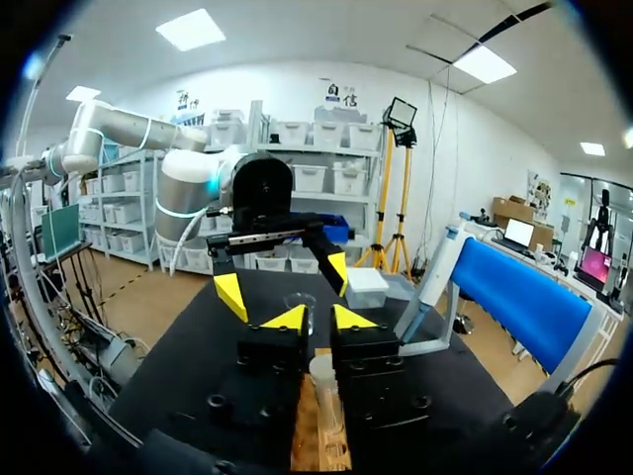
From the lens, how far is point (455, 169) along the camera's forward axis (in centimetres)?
229.0

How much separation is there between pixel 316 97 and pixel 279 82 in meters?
0.491

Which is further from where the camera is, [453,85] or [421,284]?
[453,85]

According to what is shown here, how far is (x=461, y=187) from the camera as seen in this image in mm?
2348

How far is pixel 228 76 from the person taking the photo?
1.906 m

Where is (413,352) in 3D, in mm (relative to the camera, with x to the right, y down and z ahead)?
(193, 251, 350)

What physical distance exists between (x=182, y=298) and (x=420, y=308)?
2014mm

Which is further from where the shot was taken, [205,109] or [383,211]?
[205,109]

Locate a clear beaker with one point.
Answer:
[299, 298]

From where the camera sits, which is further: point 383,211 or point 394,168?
point 394,168

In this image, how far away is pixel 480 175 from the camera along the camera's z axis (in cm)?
229.9

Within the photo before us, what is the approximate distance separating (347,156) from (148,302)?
2.474 metres

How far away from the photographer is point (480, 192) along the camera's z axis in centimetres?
235.6

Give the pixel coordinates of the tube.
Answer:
[322, 373]

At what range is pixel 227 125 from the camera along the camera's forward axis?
5.493 ft

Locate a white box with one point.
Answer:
(366, 287)

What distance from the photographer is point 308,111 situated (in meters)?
2.086

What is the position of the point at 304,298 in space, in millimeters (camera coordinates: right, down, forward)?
(-36, 142, 429)

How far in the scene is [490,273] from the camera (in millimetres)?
190

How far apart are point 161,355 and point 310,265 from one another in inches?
65.71
